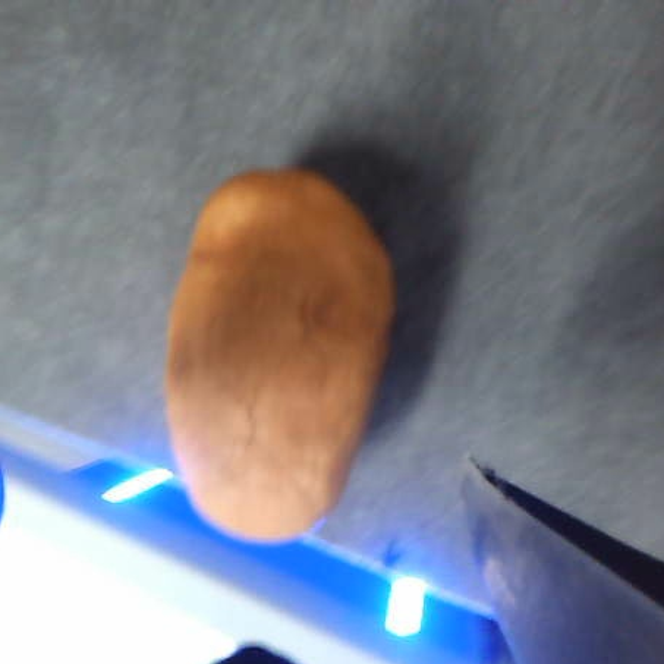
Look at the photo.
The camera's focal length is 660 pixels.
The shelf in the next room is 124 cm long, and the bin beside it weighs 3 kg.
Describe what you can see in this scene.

A rounded, oblong brown object that looks like a potato is on or above a grey surface, with a dark shadow beside it. Bright blue and white lights glow along the lower left, and a pointed grey gripper finger shows at the lower right. The picture is rather blurry.

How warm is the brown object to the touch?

The photo can't show that.

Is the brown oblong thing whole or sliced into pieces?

It looks whole.

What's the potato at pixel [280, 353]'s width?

5.6 cm

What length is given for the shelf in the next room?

124 cm

